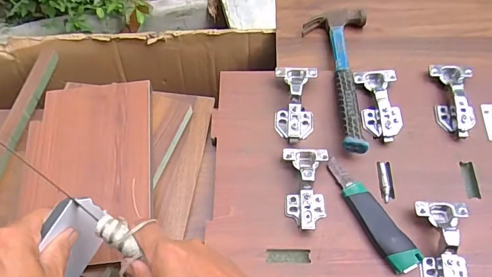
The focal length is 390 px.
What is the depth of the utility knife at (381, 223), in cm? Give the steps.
Opposite edges: (327, 164), (415, 268)
Real span across the line of sight ≈ 16.9 cm
Span in the image = √((415 − 327)² + (268 − 164)²) = 136 px
Distance = focal length × real span / span in the image = 390 × 16.9 / 136 = 48.5 cm
